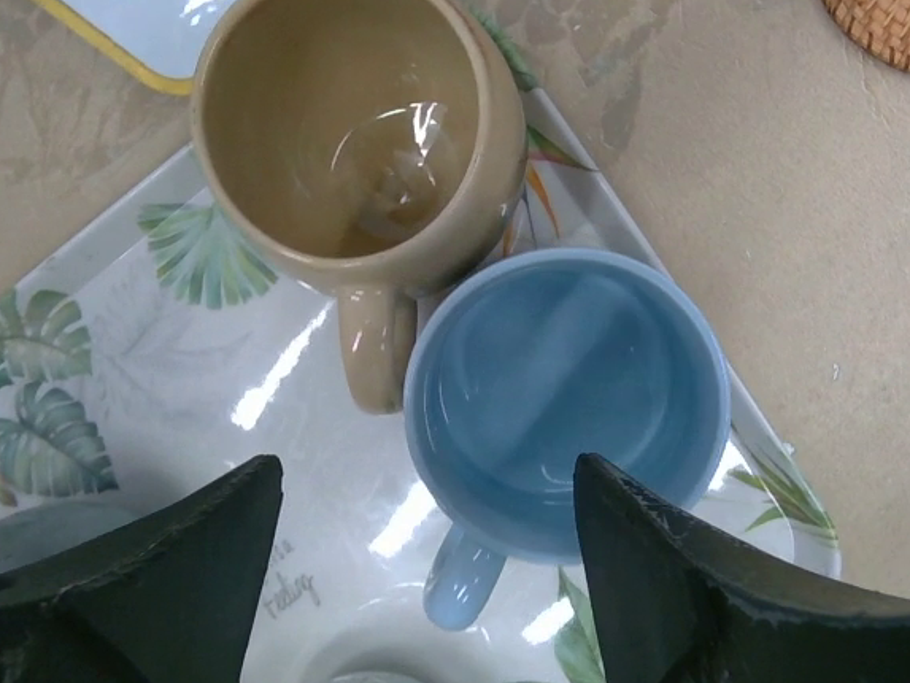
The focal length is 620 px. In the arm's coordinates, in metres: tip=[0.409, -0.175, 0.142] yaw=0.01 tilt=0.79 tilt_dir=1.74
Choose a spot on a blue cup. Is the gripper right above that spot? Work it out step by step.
Blue cup: pixel (564, 353)
Spot straight below the gripper: (477, 413)
Error right in the image ≈ 0.034 m
Error up in the image ≈ 0.025 m
Image right, in the arm's axes = (cos(yaw), sin(yaw)) = (cos(0.01), sin(0.01)) = (1.000, 0.010)
Image up, in the arm's axes = (-sin(yaw), cos(yaw)) = (-0.010, 1.000)
Move = error right * image right + error up * image up = 0.034 * (1.000, 0.010) + 0.025 * (-0.010, 1.000) = (0.034, 0.025) m
New position = tip + move = (0.409, -0.175) + (0.034, 0.025) = (0.443, -0.150) m
Length of the move = sqrt(0.034^2 + 0.025^2) = 0.042 m
Lined up (within 0.02 m)? 0.042 >= 0.02, so no
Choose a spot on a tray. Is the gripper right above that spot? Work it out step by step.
Tray: pixel (143, 364)
Spot straight below the gripper: (477, 413)
Error right in the image ≈ -0.152 m
Error up in the image ≈ 0.018 m
Image right, in the arm's axes = (cos(yaw), sin(yaw)) = (cos(0.01), sin(0.01)) = (1.000, 0.010)
Image up, in the arm's axes = (-sin(yaw), cos(yaw)) = (-0.010, 1.000)
Move = error right * image right + error up * image up = -0.152 * (1.000, 0.010) + 0.018 * (-0.010, 1.000) = (-0.152, 0.016) m
New position = tip + move = (0.409, -0.175) + (-0.152, 0.016) = (0.257, -0.159) m
Length of the move = sqrt((-0.152)^2 + 0.016^2) = 0.153 m
Lined up (within 0.02 m)? 0.153 >= 0.02, so no
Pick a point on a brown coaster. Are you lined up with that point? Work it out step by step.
Brown coaster: pixel (906, 19)
Spot straight below the gripper: (477, 413)
Error right in the image ≈ 0.159 m
Error up in the image ≈ 0.150 m
Image right, in the arm's axes = (cos(yaw), sin(yaw)) = (cos(0.01), sin(0.01)) = (1.000, 0.010)
Image up, in the arm's axes = (-sin(yaw), cos(yaw)) = (-0.010, 1.000)
Move = error right * image right + error up * image up = 0.159 * (1.000, 0.010) + 0.150 * (-0.010, 1.000) = (0.158, 0.152) m
New position = tip + move = (0.409, -0.175) + (0.158, 0.152) = (0.567, -0.023) m
Length of the move = sqrt(0.158^2 + 0.152^2) = 0.219 m
Lined up (within 0.02 m)? 0.219 >= 0.02, so no
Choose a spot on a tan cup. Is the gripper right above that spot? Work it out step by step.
Tan cup: pixel (305, 59)
Spot straight below the gripper: (477, 413)
Error right in the image ≈ -0.051 m
Error up in the image ≈ 0.121 m
Image right, in the arm's axes = (cos(yaw), sin(yaw)) = (cos(0.01), sin(0.01)) = (1.000, 0.010)
Image up, in the arm's axes = (-sin(yaw), cos(yaw)) = (-0.010, 1.000)
Move = error right * image right + error up * image up = -0.051 * (1.000, 0.010) + 0.121 * (-0.010, 1.000) = (-0.052, 0.120) m
New position = tip + move = (0.409, -0.175) + (-0.052, 0.120) = (0.357, -0.055) m
Length of the move = sqrt((-0.052)^2 + 0.120^2) = 0.131 m
Lined up (within 0.02 m)? 0.131 >= 0.02, so no
